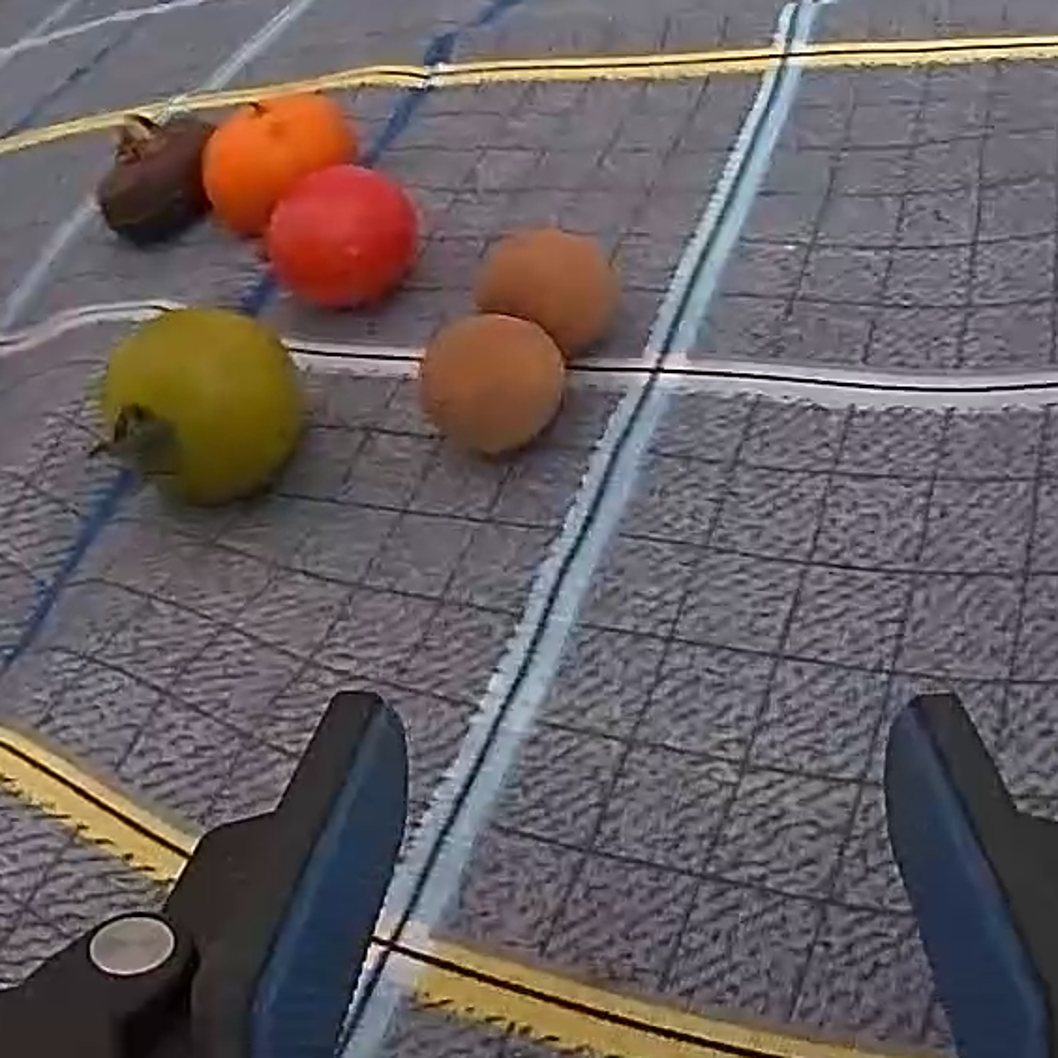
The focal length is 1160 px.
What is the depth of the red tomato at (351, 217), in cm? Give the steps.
True size ≈ 3.1 cm
Endpoints: (309, 301), (375, 170)
Size in pixels = √((375 - 309)² + (301 - 170)²) = 147 px
Depth = focal length · true size / size in pixels = 1160 · 3.1 / 147 = 24.5 cm
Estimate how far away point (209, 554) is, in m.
0.20
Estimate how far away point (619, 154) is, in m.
0.26
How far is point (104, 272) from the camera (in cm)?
28.7
